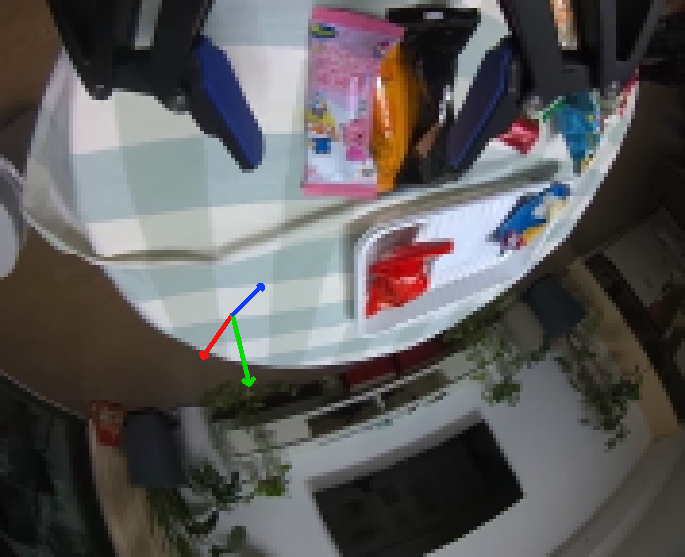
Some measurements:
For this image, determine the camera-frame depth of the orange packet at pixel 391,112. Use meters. 0.165 metres
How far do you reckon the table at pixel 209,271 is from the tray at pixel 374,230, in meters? 0.141 metres
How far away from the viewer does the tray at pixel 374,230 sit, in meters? 0.229 metres
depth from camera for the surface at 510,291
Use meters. 2.108 metres
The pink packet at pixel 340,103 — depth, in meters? 0.145 metres
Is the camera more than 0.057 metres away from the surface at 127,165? Yes
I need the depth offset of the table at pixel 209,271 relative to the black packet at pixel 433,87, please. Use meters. 0.102 metres
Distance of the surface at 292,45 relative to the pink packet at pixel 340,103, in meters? 0.044 metres
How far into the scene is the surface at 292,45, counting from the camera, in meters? 0.126 metres
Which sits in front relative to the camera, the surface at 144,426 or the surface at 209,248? The surface at 209,248
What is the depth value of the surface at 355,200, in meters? 0.231 metres
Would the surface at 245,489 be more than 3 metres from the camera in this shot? No
